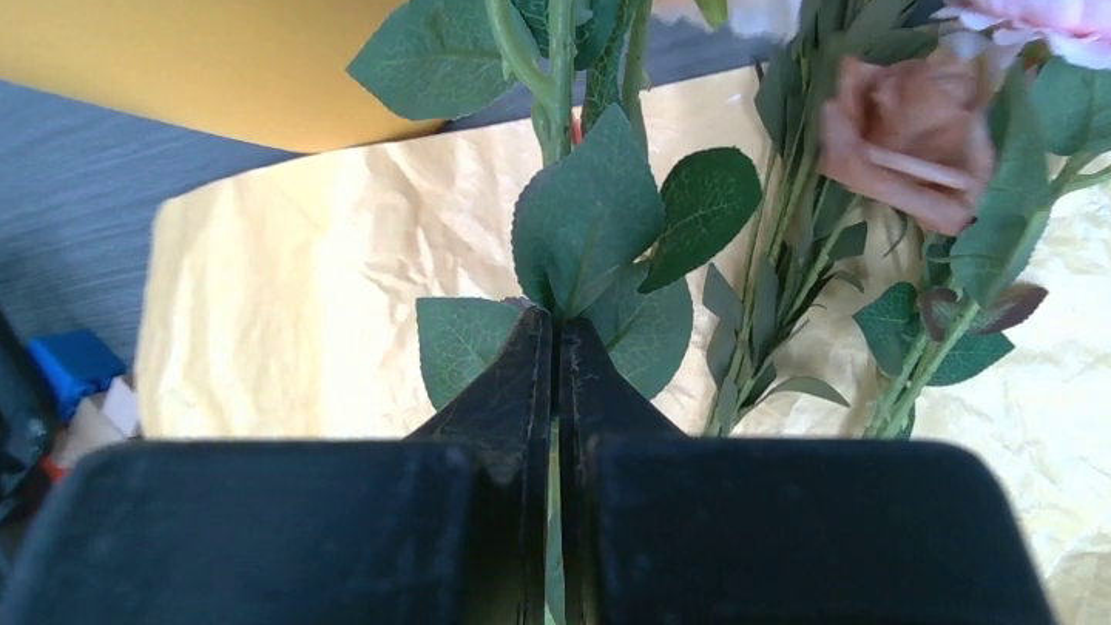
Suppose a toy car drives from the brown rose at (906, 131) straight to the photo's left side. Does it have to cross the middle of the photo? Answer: Yes
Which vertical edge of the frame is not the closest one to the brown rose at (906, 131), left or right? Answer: Left
